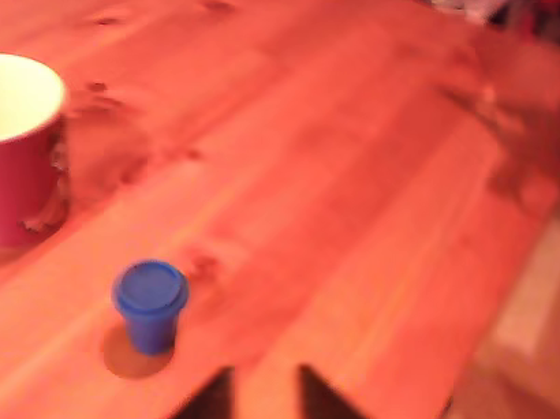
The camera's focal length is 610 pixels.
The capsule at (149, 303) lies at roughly 0.280 m from the camera.
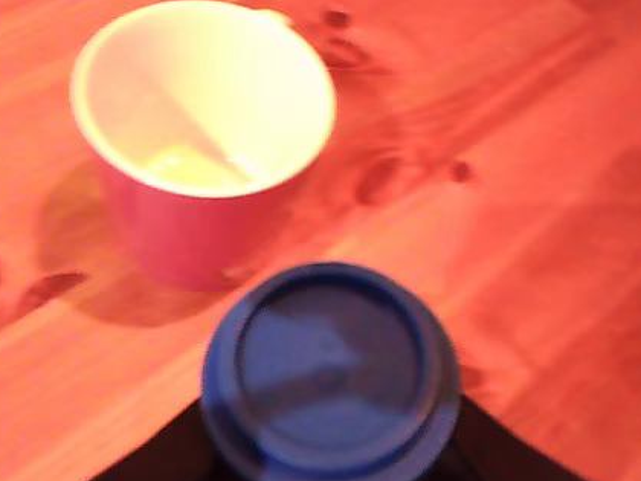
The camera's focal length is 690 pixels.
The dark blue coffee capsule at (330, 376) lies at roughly 0.094 m from the camera.
